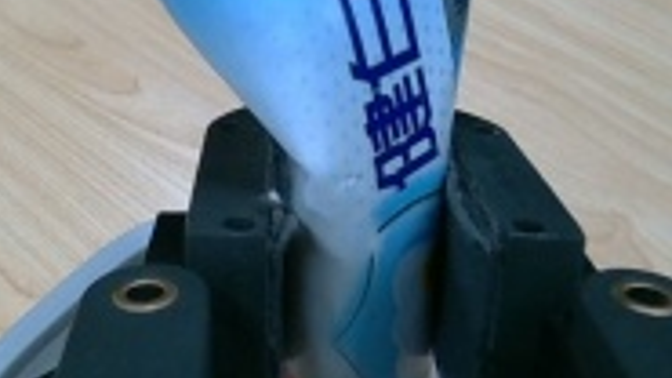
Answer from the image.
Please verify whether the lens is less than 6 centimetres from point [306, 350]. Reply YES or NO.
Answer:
NO.
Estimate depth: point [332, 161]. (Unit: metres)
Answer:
0.082 metres.
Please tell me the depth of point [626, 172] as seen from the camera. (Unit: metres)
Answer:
0.323 metres.
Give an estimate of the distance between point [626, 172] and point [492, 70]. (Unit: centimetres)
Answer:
7.2 centimetres.
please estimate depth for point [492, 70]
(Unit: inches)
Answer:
13.9 inches.
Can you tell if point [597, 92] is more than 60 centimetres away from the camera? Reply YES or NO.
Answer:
NO.
